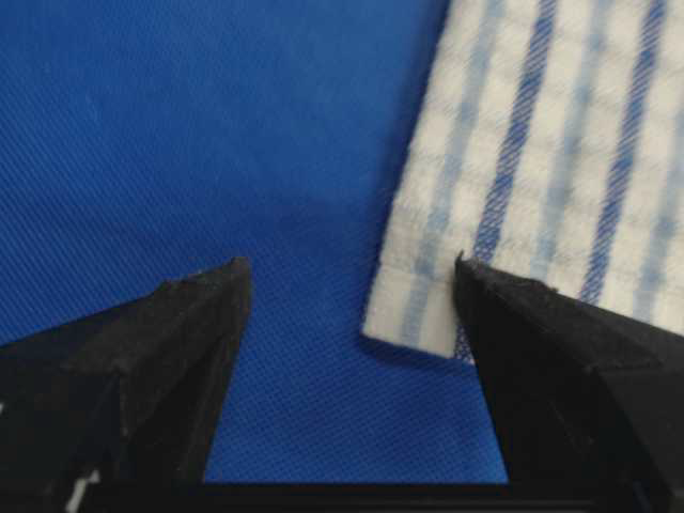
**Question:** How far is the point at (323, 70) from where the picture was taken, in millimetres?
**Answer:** About 178 millimetres from the camera.

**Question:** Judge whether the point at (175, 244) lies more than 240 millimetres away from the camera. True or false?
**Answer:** false

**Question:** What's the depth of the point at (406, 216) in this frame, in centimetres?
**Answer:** Somewhere near 17.2 centimetres.

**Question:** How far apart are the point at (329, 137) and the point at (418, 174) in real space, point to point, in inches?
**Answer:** Straight line: 1.0 inches.

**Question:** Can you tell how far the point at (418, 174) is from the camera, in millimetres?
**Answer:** 173 millimetres or so.

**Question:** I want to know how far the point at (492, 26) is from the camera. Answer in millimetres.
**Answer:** I'd estimate 176 millimetres.

